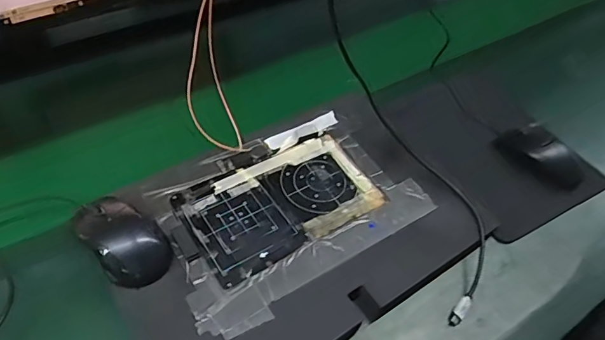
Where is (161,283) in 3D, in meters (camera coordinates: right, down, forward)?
(-0.133, 0.107, 0.440)

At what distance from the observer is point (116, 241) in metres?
0.439

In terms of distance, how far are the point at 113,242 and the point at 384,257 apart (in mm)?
336

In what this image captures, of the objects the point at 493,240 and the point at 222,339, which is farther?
the point at 493,240

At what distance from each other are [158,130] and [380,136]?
0.359 metres

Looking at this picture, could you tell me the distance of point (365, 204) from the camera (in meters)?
0.529

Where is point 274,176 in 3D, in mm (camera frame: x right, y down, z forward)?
(-32, 7, 543)

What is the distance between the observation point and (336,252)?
1.589 feet

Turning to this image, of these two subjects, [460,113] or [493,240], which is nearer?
[493,240]

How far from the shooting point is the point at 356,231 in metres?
0.502

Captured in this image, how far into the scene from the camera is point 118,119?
28.99 inches

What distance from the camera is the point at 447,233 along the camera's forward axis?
1.806 feet

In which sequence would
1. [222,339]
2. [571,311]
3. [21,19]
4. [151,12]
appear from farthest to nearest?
[151,12], [21,19], [571,311], [222,339]

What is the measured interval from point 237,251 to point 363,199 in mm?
154

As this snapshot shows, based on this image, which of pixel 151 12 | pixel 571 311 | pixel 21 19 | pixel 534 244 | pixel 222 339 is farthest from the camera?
pixel 151 12

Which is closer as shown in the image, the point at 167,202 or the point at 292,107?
the point at 167,202

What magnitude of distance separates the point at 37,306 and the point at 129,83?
0.384m

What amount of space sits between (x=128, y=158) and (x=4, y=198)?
0.619 feet

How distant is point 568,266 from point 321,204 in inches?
11.67

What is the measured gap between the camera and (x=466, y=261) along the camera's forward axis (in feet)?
1.748

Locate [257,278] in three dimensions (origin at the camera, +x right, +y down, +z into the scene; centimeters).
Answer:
(-4.4, 10.6, 46.0)

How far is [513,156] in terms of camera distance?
2.094ft

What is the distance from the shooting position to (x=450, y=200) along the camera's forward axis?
1.820 feet
